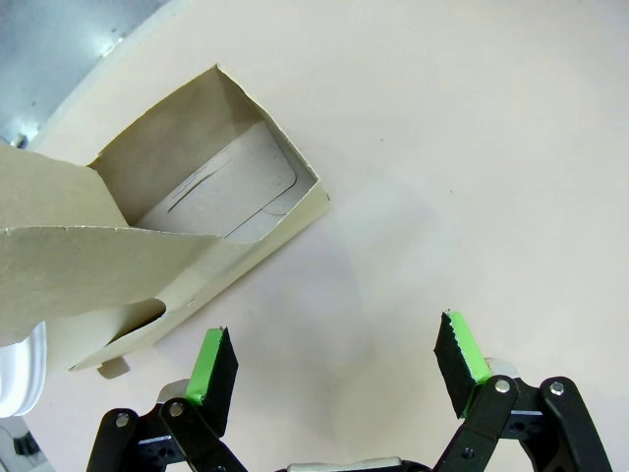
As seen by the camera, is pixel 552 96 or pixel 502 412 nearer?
pixel 502 412

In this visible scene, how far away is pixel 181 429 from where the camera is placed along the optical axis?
0.261 feet

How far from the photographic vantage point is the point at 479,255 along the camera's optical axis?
224 mm

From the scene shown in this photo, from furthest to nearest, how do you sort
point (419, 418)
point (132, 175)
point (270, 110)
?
point (270, 110) → point (419, 418) → point (132, 175)

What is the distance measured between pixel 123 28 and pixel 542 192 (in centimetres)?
40.7

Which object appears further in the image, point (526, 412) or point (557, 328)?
point (557, 328)

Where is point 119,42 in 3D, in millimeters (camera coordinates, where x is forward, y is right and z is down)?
(280, -195, -198)

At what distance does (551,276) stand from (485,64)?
0.167 m

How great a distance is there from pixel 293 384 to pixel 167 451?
0.159 metres

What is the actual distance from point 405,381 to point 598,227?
18.7 centimetres

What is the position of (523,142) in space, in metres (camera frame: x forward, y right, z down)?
(0.223, 0.153, -0.072)

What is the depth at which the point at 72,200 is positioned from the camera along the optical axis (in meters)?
0.129

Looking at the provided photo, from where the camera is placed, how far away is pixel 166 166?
0.727 feet

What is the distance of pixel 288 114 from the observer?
0.814ft

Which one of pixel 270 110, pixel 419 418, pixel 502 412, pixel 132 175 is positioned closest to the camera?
pixel 502 412

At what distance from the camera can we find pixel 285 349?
23.8 centimetres

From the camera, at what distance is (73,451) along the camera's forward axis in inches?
10.34

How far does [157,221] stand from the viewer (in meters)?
0.258

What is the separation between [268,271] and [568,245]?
8.63 inches

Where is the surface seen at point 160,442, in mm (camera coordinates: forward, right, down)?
(82, -43, 56)

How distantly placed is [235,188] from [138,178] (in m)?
0.070

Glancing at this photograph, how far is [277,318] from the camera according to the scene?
0.789ft

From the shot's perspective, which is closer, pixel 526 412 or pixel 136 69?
pixel 526 412
